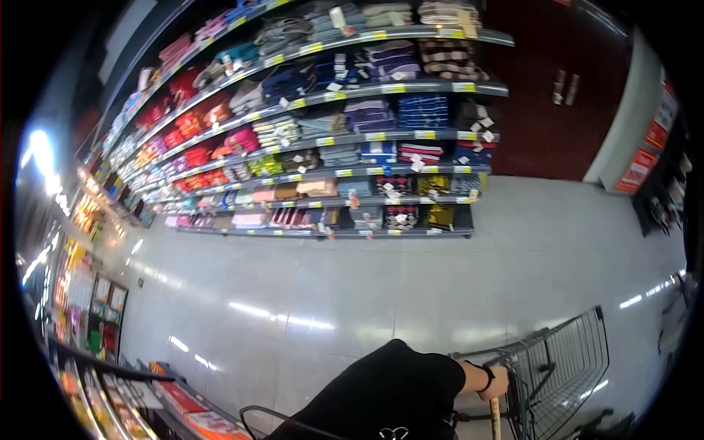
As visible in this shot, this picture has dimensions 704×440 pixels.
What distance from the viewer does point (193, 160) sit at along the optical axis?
122.8 cm

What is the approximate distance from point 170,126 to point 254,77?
693mm

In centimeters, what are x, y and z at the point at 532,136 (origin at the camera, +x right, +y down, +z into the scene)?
(171.5, -86.4, 161.5)

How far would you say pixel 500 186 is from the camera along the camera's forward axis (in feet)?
4.279

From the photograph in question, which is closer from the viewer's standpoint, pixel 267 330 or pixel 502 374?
pixel 502 374

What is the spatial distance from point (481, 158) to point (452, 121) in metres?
0.267

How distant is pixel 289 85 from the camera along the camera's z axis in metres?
0.755

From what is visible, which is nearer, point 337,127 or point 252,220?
point 337,127

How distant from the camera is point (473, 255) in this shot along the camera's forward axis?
4.840 feet

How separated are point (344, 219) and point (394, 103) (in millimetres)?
1088

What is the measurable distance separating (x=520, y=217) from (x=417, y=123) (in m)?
0.896

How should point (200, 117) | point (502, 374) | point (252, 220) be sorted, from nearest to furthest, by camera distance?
point (502, 374)
point (200, 117)
point (252, 220)

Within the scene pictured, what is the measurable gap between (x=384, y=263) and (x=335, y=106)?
1183mm

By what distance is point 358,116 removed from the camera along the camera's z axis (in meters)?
0.883

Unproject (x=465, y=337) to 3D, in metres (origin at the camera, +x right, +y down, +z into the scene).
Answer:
(0.726, 0.783, 1.274)

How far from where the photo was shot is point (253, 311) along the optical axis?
1.696 m

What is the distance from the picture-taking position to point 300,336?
152.2cm

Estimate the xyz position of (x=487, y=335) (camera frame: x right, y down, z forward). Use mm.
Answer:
(878, 774, 1225)

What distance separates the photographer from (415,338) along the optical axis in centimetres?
135.2

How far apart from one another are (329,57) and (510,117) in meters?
1.989

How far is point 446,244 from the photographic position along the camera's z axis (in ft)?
5.302

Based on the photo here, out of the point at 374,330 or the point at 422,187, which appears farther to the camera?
the point at 374,330

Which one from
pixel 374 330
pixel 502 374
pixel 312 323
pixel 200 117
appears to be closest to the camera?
pixel 502 374
